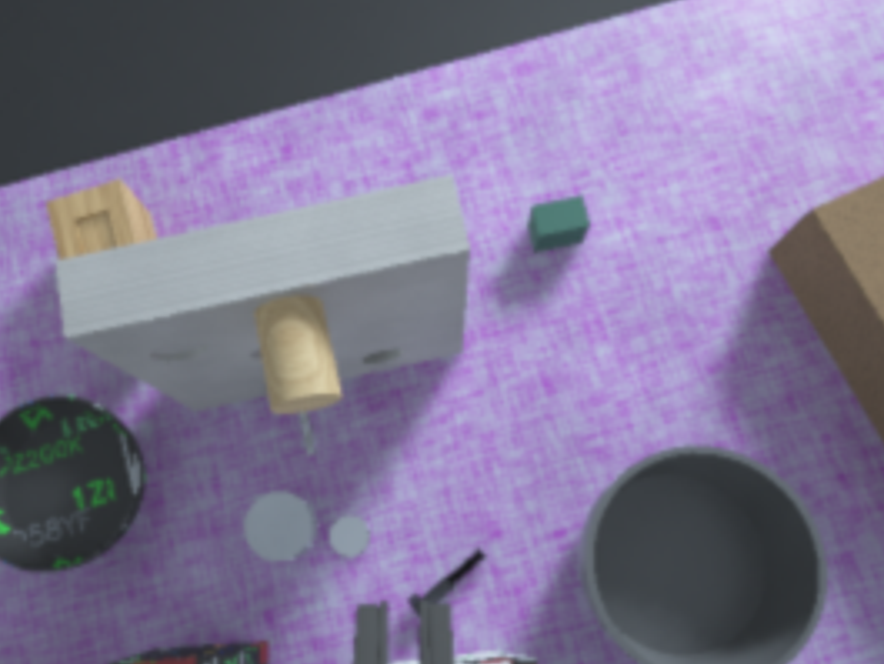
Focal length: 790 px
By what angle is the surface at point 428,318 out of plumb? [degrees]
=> around 0°
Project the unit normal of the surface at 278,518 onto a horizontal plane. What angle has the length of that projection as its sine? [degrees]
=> around 0°
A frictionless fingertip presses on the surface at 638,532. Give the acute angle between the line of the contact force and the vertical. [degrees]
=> around 0°
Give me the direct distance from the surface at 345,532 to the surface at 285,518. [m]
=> around 0.032 metres
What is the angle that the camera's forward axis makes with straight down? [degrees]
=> around 16°
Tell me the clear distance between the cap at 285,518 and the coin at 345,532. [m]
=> around 0.007 metres
